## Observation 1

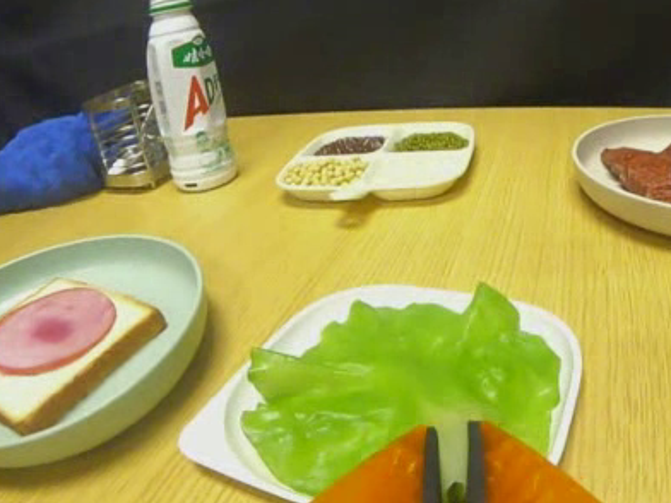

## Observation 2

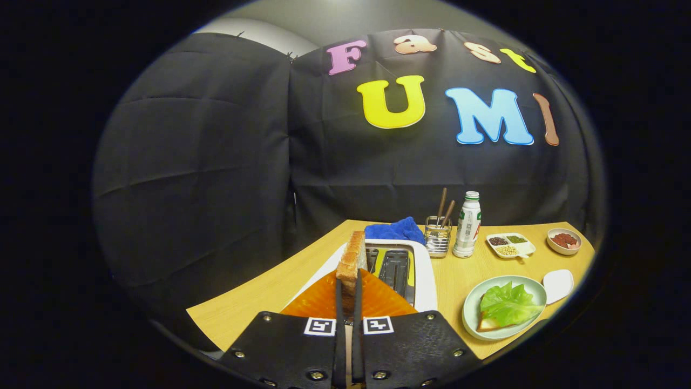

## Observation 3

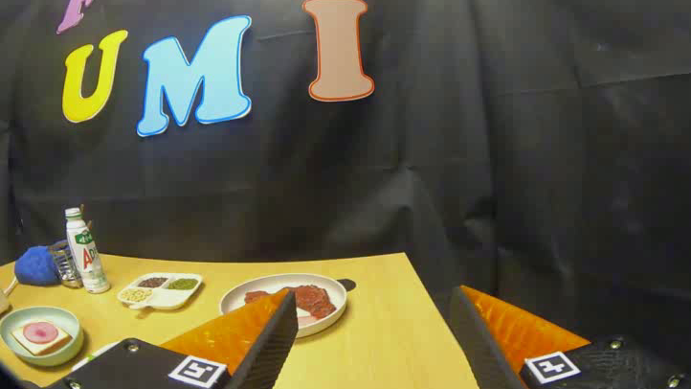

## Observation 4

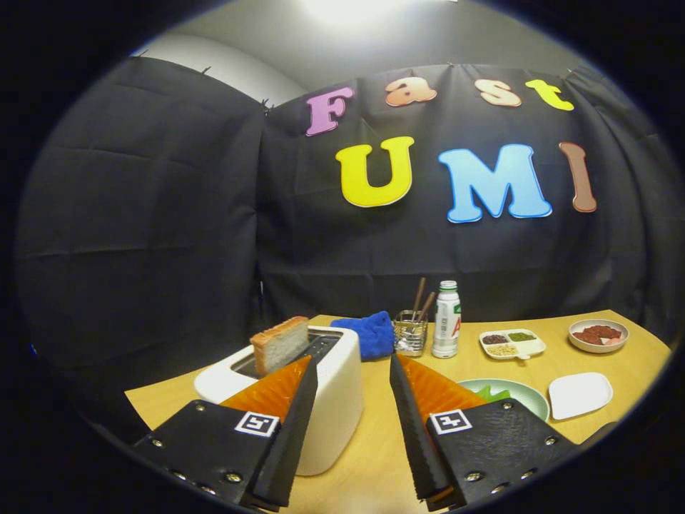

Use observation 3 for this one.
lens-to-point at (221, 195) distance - 72 centimeters
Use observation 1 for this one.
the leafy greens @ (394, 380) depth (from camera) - 18 centimeters
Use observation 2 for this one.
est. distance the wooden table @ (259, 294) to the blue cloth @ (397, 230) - 41 centimeters
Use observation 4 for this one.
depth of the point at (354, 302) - 88 centimeters
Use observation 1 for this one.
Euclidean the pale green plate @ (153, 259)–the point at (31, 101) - 88 centimeters
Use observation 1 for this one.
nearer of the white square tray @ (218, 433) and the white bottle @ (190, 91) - the white square tray
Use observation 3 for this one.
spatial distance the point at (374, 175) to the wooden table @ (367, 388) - 54 centimeters
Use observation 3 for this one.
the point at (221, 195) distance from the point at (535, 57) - 82 centimeters
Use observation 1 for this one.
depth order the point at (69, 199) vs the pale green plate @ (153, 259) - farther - the point at (69, 199)
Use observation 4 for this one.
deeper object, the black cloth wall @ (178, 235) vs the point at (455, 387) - the black cloth wall @ (178, 235)
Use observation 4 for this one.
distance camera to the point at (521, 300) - 59 centimeters
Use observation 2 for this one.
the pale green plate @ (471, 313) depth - 19 centimeters
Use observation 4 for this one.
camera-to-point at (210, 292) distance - 86 centimeters
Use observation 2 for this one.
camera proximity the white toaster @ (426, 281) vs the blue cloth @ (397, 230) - the white toaster
